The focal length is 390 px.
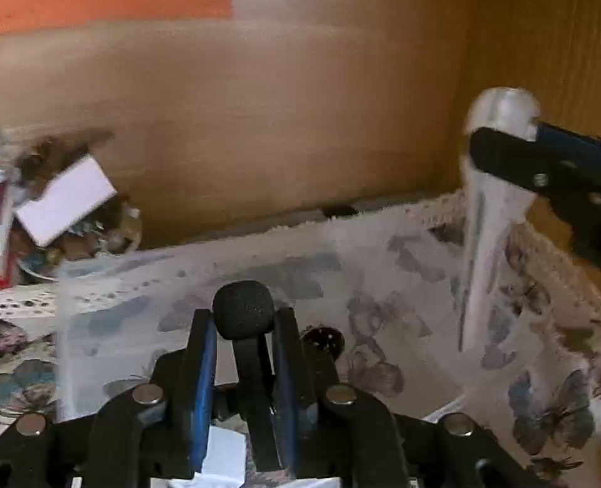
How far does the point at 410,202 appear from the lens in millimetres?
454

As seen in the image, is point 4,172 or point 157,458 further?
point 4,172

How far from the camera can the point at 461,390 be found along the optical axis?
0.254 m

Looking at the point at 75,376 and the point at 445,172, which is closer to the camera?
the point at 75,376

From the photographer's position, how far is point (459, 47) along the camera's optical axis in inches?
16.18

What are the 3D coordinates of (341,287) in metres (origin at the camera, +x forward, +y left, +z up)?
(0.328, -0.035, -0.037)

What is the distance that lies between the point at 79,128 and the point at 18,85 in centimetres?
6.6

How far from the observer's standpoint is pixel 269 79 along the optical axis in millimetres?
331

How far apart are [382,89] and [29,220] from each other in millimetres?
369

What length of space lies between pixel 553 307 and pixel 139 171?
1.443 feet

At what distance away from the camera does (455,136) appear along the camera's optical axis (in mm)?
471

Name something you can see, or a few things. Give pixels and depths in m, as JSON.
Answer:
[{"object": "butterfly-print cloth", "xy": [409, 321], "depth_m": 0.306}]

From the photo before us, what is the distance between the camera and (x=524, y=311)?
331mm

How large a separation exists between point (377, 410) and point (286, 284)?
246mm

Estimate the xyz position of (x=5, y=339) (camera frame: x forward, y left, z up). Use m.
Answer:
(0.199, 0.196, -0.069)

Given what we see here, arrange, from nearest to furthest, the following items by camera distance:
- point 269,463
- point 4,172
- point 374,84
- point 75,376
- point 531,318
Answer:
point 269,463 < point 4,172 < point 75,376 < point 531,318 < point 374,84

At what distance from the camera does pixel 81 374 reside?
0.690 ft

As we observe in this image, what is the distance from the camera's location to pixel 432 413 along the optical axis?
23.6 centimetres
